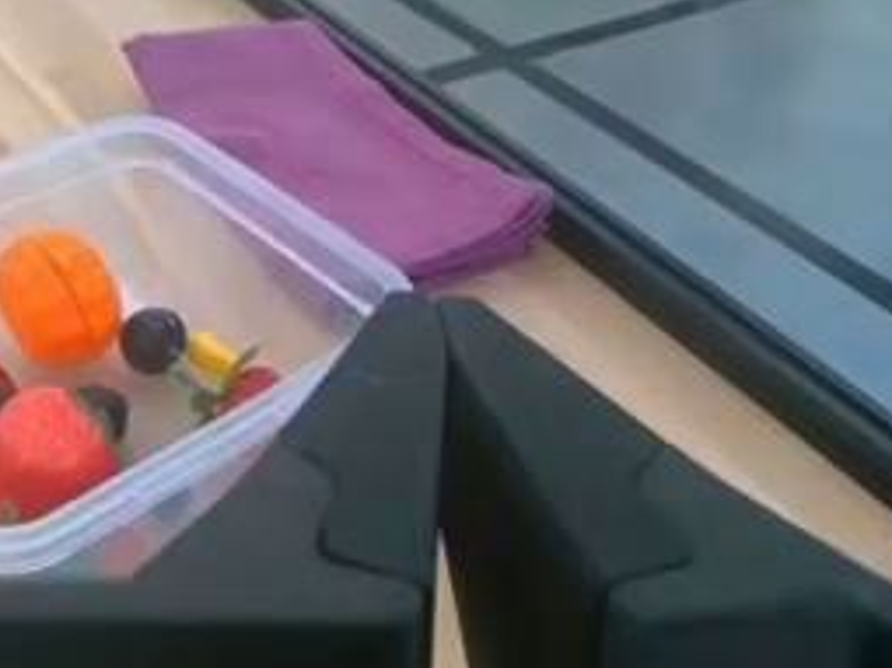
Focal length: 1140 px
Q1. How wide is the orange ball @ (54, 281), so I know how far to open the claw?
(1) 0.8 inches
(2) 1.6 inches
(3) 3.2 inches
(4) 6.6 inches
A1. (2)

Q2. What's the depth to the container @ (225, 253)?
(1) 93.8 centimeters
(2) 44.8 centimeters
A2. (2)

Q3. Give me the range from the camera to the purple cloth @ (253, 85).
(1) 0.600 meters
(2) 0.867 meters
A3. (1)

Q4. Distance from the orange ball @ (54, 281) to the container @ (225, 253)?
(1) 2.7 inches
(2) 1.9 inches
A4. (1)

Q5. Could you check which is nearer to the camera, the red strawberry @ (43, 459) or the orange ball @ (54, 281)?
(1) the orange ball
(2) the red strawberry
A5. (2)

